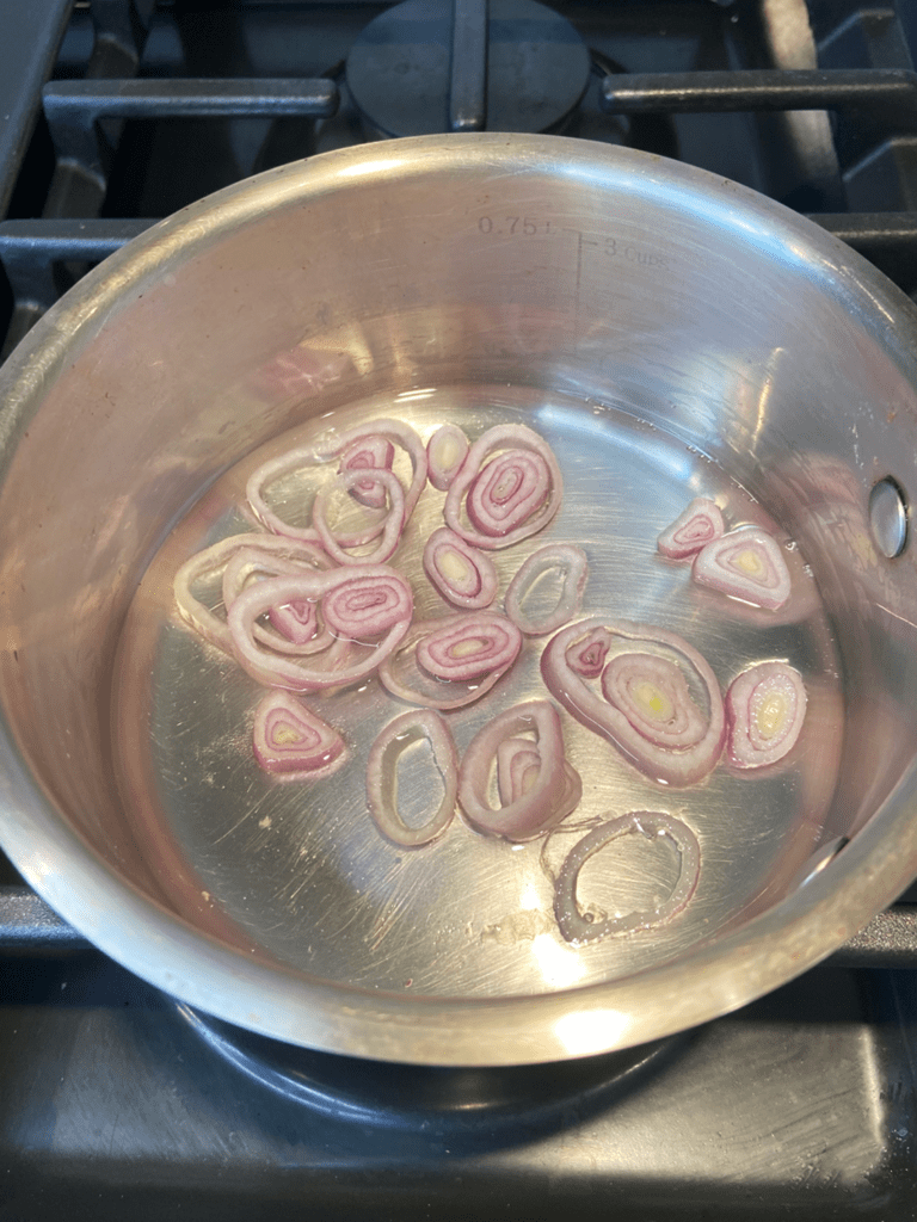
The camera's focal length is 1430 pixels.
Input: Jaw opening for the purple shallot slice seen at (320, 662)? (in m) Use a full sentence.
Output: From the image, the width of the purple shallot slice seen at (320, 662) is estimated at 0.024m.
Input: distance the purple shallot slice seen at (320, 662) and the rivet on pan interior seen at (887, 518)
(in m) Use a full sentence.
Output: The direct distance between the purple shallot slice seen at (320, 662) and the rivet on pan interior seen at (887, 518) works out to 0.120m.
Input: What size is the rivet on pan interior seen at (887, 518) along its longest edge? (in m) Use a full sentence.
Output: Along its longest axis, the rivet on pan interior seen at (887, 518) measures 0.015m.
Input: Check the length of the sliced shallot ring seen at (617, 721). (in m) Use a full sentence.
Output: The overall length of the sliced shallot ring seen at (617, 721) works out to 0.042m.
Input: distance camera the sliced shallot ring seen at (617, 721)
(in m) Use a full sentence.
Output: From the viewpoint of this photo, the sliced shallot ring seen at (617, 721) is 0.291m away.
